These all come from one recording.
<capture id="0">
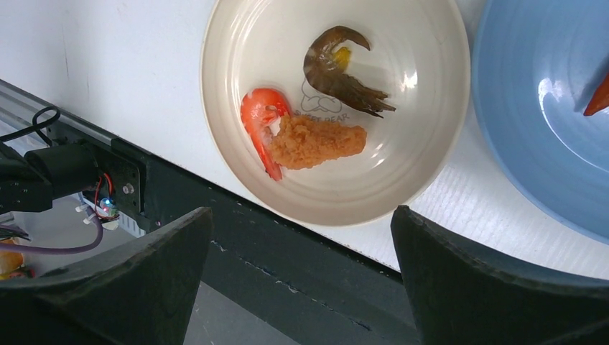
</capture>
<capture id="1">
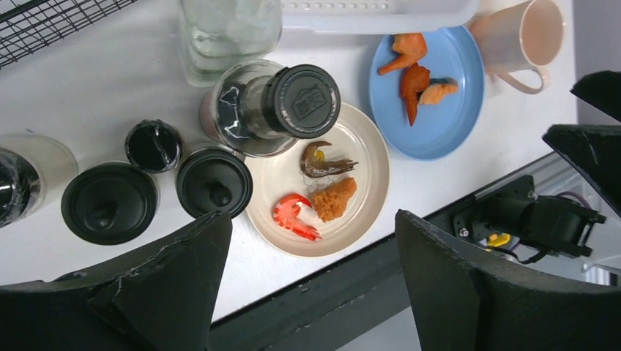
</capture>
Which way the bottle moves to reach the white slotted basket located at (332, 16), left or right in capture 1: right.
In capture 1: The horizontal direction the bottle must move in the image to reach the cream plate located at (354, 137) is right.
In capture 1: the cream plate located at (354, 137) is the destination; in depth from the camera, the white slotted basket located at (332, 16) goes farther
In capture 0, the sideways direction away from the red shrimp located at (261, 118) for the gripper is right.
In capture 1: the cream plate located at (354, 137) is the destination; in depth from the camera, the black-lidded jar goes farther
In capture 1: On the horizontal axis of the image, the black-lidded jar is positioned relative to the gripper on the left.
